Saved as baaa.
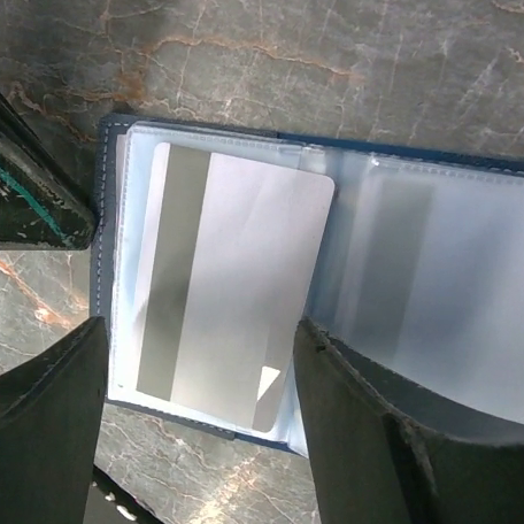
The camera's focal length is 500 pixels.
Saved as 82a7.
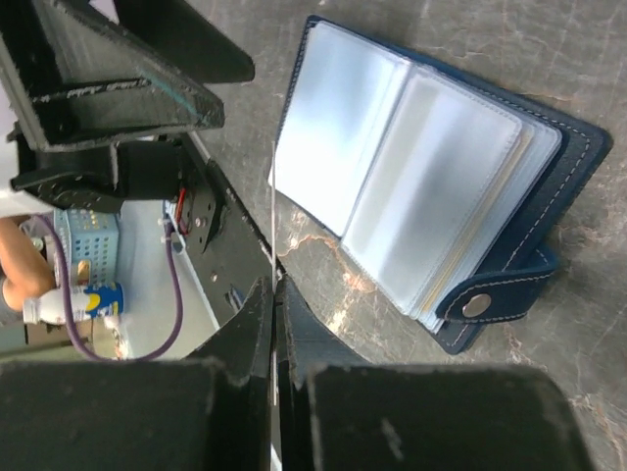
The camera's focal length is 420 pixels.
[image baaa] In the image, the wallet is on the right.
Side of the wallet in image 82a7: right.
